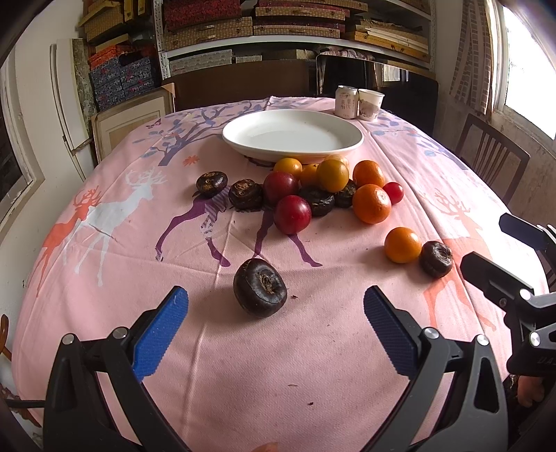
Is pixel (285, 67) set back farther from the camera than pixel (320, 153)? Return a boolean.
True
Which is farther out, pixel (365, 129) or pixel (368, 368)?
Pixel (365, 129).
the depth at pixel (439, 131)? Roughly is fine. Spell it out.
One hundred fourteen centimetres.
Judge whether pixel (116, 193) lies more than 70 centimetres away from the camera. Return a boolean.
False
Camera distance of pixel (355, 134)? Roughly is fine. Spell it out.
Thirty-six centimetres.
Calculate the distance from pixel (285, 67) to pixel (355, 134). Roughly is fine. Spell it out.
One hundred one centimetres.
